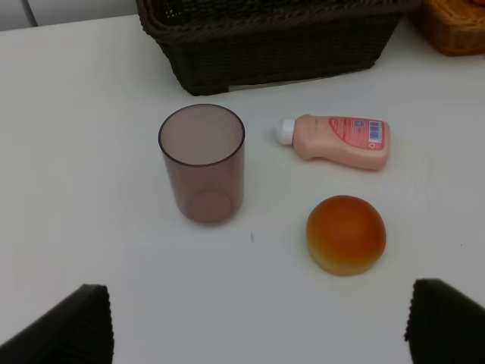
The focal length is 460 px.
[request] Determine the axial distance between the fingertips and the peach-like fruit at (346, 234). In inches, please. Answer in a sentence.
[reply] Looking down the gripper's axis, the fingertips are behind the peach-like fruit at (346, 234) by 8.9 inches.
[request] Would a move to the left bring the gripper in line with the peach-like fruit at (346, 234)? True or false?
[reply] false
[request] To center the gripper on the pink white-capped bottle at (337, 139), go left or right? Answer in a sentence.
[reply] To bring the tool in line with the pink white-capped bottle at (337, 139), nudge it right.
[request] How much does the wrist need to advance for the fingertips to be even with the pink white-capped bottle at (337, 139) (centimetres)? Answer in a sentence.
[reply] Only counting the approach direction, the pink white-capped bottle at (337, 139) is forward of the fingertip plane by 32.9 centimetres.
